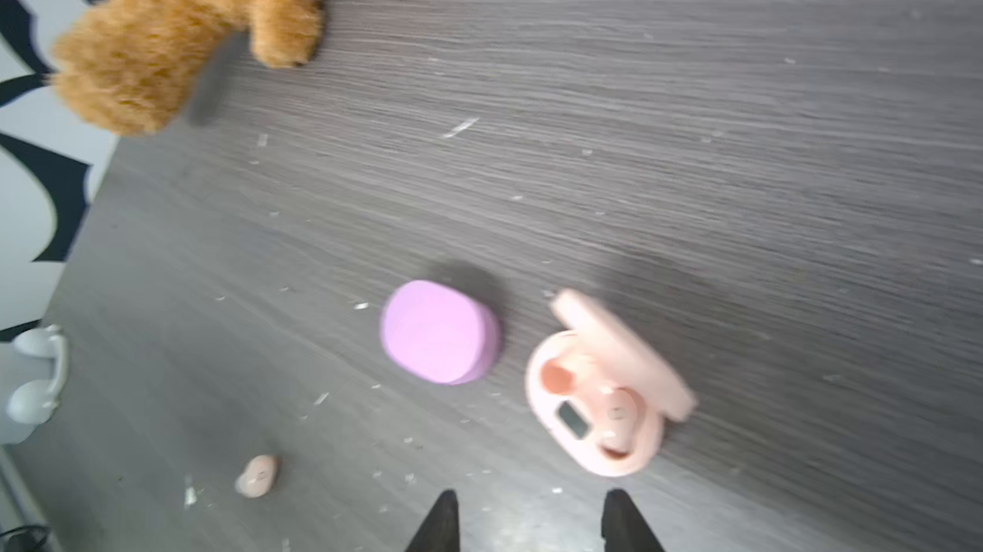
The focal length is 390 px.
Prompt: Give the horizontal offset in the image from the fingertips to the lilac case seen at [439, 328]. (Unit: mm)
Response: 43 mm to the left to line up with the lilac case seen at [439, 328].

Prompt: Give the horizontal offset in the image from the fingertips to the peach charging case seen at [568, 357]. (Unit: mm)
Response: 16 mm to the right to line up with the peach charging case seen at [568, 357].

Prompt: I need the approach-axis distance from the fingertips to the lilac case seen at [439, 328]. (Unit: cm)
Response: I'd say 9.5 cm.

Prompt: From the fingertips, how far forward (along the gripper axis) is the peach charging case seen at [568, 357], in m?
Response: Roughly 0.074 m.

